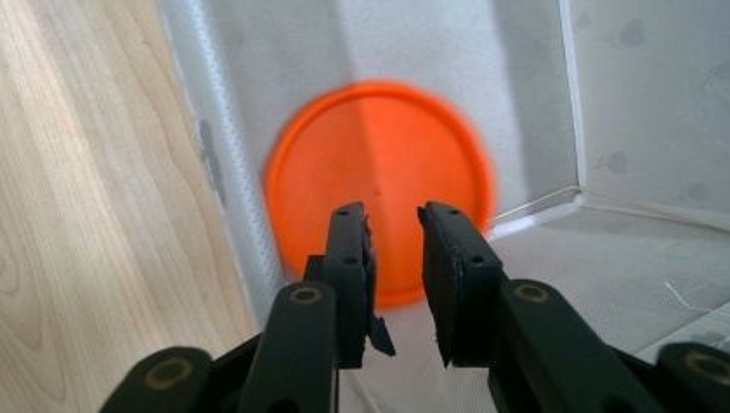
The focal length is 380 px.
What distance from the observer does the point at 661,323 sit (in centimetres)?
17.5

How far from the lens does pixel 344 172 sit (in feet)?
0.877

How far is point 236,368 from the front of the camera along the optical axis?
0.063m

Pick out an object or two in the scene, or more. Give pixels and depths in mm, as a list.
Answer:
- orange disc [378, 146]: 270 mm

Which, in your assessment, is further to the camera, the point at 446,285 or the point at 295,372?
the point at 446,285

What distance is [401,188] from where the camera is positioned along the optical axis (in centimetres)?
27.8

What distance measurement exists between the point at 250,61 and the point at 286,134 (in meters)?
0.052

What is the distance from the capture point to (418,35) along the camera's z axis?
27.2 cm

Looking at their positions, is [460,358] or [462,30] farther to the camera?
[462,30]

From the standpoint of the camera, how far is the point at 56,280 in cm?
23.3

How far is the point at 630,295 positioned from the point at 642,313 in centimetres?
1.6

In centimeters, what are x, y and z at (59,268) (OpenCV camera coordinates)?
(-19.1, 3.8, 23.3)

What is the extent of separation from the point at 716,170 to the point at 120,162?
37.0cm

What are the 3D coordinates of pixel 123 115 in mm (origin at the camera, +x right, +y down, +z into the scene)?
(-148, -56, 229)

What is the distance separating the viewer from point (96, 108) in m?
0.225

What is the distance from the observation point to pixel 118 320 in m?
0.246

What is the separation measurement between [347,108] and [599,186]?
0.218 metres

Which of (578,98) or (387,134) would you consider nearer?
(387,134)
